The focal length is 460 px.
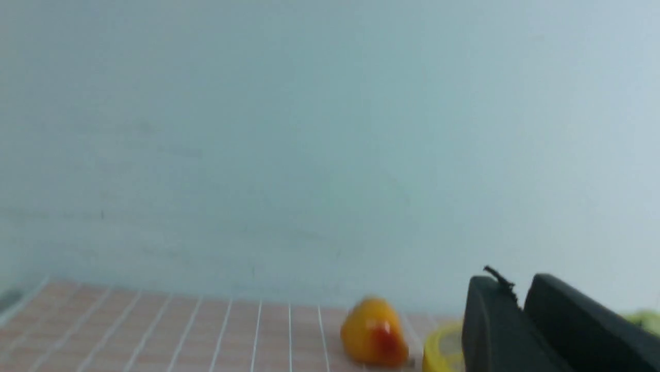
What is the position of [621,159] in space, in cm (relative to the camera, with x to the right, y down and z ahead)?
(41.0, -4.6, 66.4)

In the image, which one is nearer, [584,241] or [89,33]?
[89,33]

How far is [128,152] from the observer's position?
0.617 meters

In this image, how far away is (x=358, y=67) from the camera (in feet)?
2.000

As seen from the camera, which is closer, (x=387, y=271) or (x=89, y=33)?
(x=89, y=33)

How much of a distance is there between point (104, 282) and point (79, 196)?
0.411 feet

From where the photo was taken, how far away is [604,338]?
0.291ft

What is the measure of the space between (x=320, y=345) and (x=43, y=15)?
52.7cm

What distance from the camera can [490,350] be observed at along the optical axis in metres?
0.089

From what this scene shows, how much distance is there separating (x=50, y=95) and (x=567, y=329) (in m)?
0.661

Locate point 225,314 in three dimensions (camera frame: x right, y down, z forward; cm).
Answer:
(-14.2, 16.3, 62.0)

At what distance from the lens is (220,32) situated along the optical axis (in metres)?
0.588

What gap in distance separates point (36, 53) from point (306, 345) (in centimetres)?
49.2

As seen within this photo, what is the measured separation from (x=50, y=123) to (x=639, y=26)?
784mm

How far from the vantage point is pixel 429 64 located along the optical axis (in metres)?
0.615

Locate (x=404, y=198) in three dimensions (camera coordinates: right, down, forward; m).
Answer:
(0.102, 0.009, 0.656)

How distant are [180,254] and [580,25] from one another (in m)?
0.620

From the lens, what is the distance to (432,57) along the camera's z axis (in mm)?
613

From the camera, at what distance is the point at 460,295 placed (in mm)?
695

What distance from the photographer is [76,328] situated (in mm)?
535
